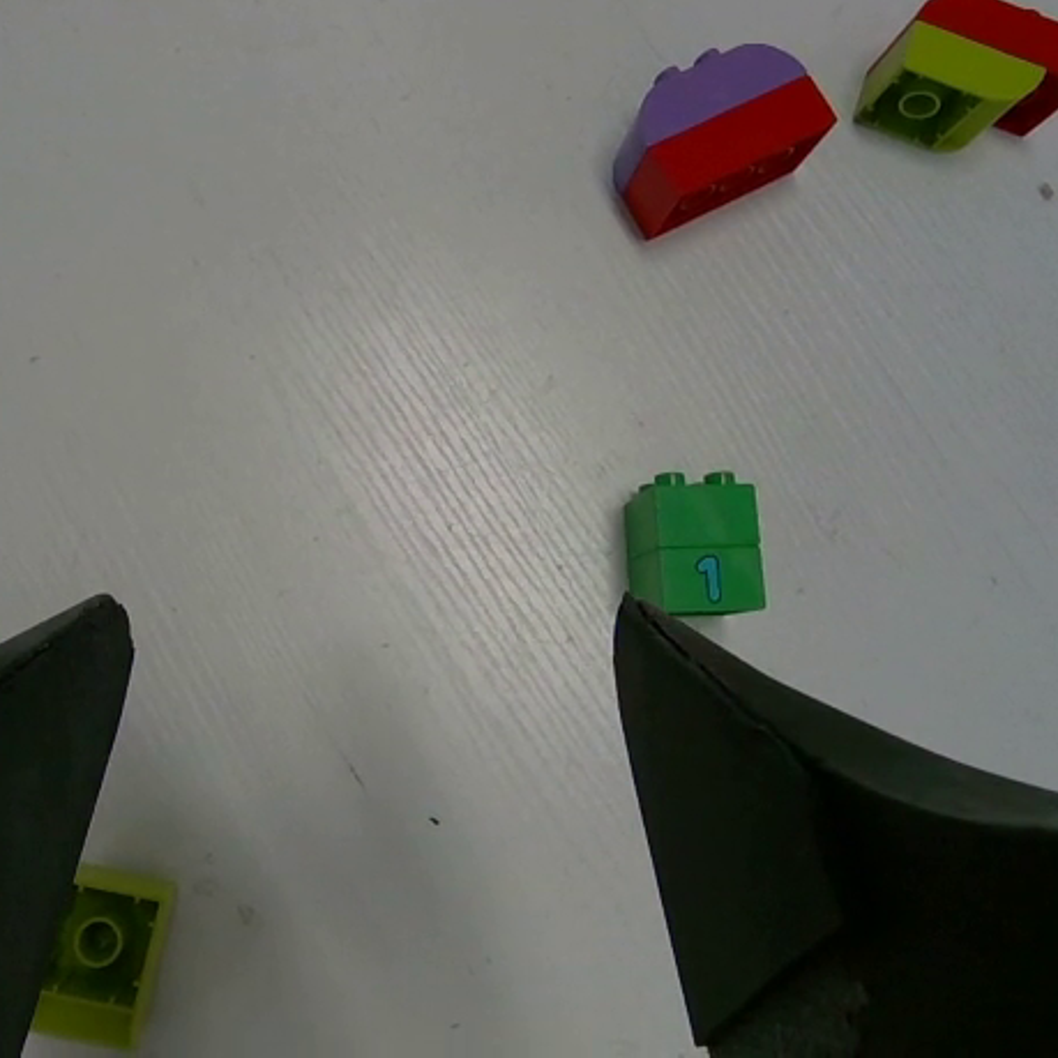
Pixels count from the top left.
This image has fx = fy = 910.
(1) Would moving the purple brick at (692, 95) a bit to the right, as the camera sees it, bring it sideways closer to the lime-green block at (939, 88)?
Solution: Yes.
(2) Split the photo with one vertical cut so the purple brick at (692, 95) and the lime-green block at (939, 88) land in different parts: is the purple brick at (692, 95) in the right or left part?
Solution: Left.
